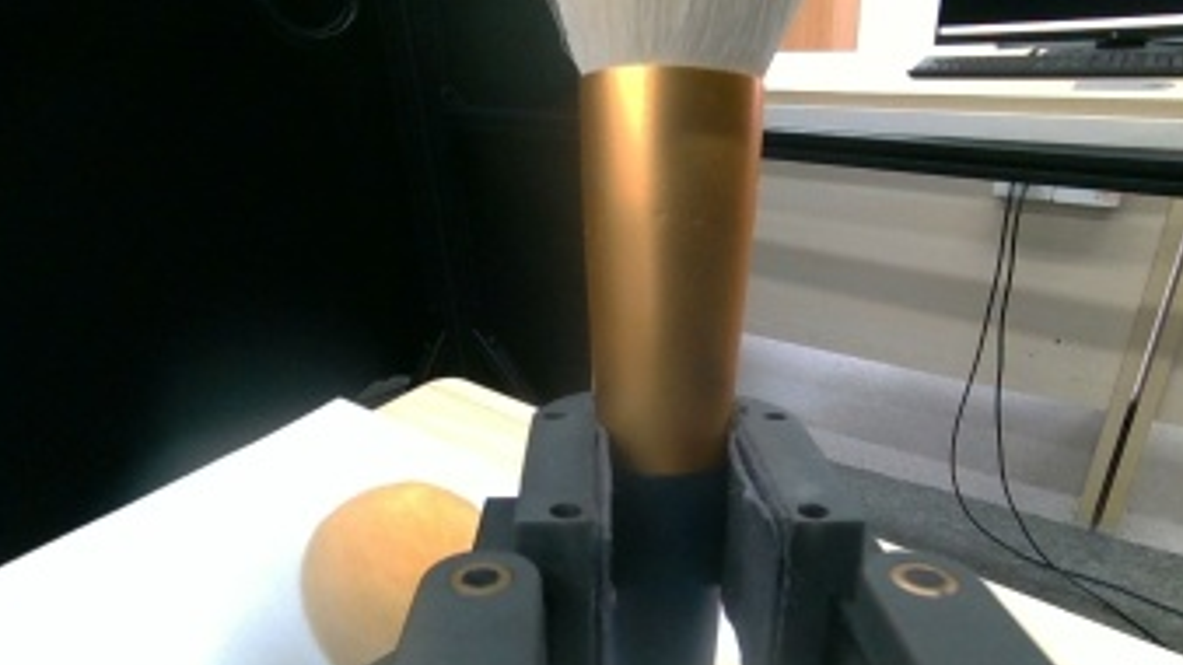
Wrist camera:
Tell me if the copper ferrule would slide into a 0.037 metres opening without touching the sides.
A. Yes
B. No
-> A. Yes
Measure longest side of the copper ferrule.
A. 0.045 metres
B. 0.025 metres
-> A. 0.045 metres
what is distance of the copper ferrule to the camera
A. 0.212 metres
B. 0.346 metres
C. 0.129 metres
D. 0.079 metres
-> D. 0.079 metres
How far is the makeup brush at x=670, y=50 from where the picture was taken?
A. 0.077 metres
B. 0.036 metres
C. 0.166 metres
-> A. 0.077 metres
